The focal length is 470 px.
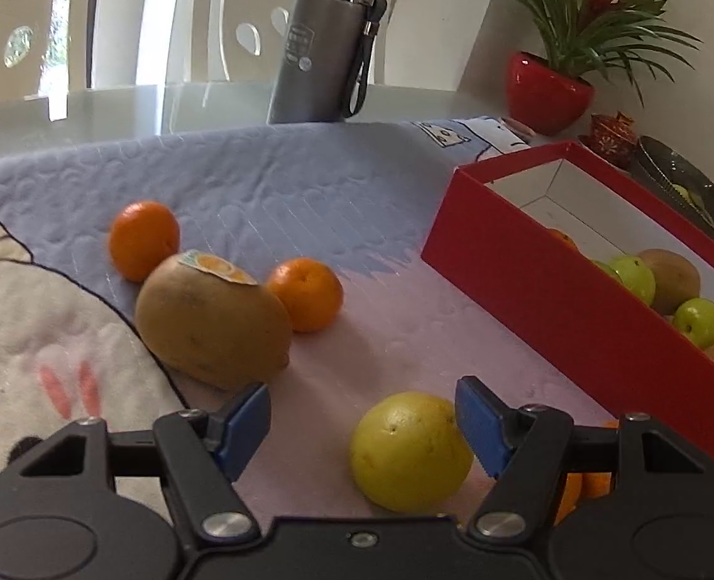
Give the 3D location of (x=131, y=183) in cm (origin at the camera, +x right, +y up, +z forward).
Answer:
(-14.4, 6.7, 26.8)

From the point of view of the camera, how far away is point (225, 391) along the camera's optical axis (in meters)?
0.19

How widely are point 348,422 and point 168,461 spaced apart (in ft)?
0.41

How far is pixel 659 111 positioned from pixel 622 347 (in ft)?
2.20

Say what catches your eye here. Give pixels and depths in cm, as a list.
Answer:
- brown kiwi (211, 318): 17.0 cm
- red box (581, 332): 23.6 cm
- yellow-green fruit (410, 452): 15.1 cm
- grey flask (320, 38): 36.4 cm
- red potted plant (550, 90): 64.9 cm

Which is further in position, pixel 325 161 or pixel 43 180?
pixel 325 161

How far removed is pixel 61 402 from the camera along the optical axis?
0.519 feet

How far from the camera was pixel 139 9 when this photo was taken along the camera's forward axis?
4.526ft

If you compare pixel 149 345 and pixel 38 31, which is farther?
pixel 38 31

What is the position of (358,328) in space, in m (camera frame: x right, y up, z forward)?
(0.001, -0.020, 0.239)

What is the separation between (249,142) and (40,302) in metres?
0.20

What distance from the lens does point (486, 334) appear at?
260mm

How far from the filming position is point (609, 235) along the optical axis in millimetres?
402

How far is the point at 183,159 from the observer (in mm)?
299

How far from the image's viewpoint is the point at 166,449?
80mm

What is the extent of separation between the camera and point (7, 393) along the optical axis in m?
0.15

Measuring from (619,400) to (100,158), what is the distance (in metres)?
0.36

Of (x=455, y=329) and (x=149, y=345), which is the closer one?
(x=149, y=345)
